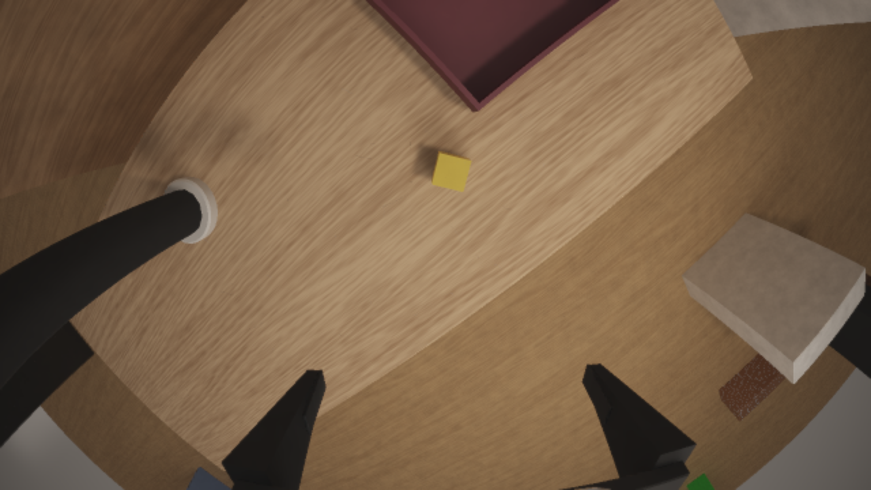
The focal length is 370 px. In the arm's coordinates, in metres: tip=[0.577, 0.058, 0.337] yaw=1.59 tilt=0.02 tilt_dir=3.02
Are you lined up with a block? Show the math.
Block: at (451, 170)
Where the gripper would land: (437, 201)
Offset right in the image ≈ 0.013 m
Offset up in the image ≈ 0.042 m
Image right, in the arm's axes = (cos(yaw), sin(yaw)) = (cos(1.59), sin(1.59)) = (-0.019, 1.000)
Image up, in the arm's axes = (-sin(yaw), cos(yaw)) = (-1.000, -0.019)
Move = offset right * image right + offset up * image up = 0.013 * (-0.019, 1.000) + 0.042 * (-1.000, -0.019) = (-0.042, 0.012) m
Goal = tip + move = (0.577, 0.058) + (-0.042, 0.012) = (0.535, 0.070) m
Length of the move = sqrt((-0.042)^2 + 0.012^2) = 0.044 m
Lined up (within 0.02 m)? 0.044 >= 0.02, so no
